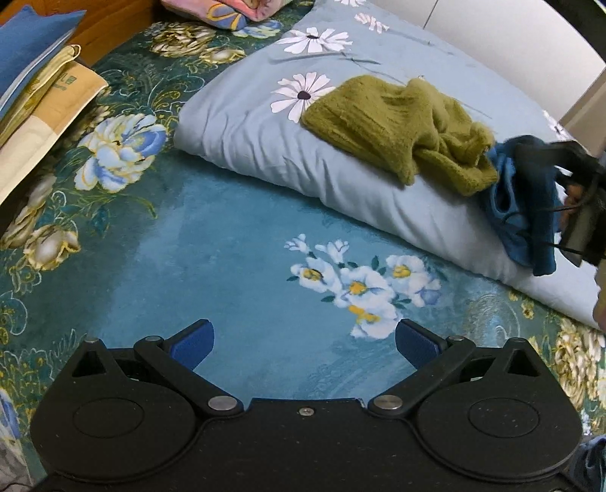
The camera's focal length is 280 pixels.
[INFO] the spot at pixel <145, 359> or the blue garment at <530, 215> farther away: the blue garment at <530, 215>
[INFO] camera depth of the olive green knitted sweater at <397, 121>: 352 millimeters
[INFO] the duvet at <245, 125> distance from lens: 374 millimeters
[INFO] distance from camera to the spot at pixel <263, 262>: 379 millimeters
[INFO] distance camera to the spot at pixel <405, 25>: 795 millimeters
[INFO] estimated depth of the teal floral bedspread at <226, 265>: 366 millimeters
